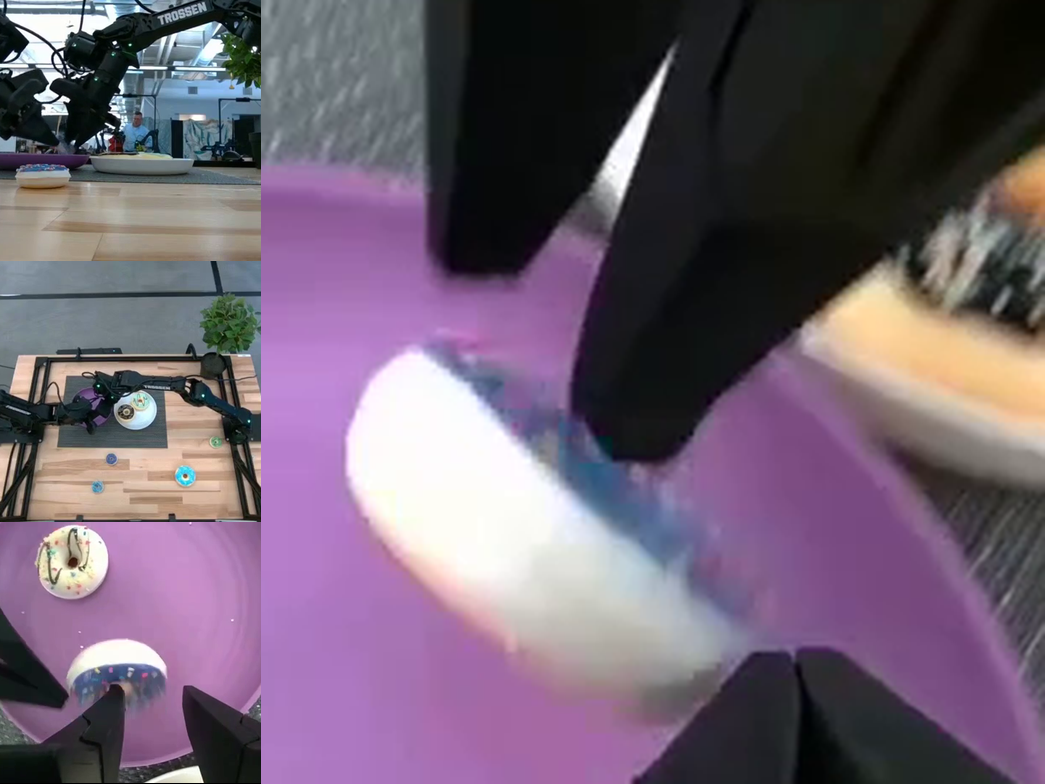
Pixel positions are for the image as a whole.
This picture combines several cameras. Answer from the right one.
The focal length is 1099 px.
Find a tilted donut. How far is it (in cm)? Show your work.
Pixel: (532, 521)
Endpoints: (468, 622), (611, 461)
Span in the image = sqrt((611 - 468)^2 + (622 - 461)^2) = 215 px
True span ≈ 2.0 cm
Distance from the camera = focal length * true span / span in the image = 1099 * 2.0 / 215 = 10.2 cm
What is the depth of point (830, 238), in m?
0.09
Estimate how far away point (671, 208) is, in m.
0.09
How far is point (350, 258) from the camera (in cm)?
16.0
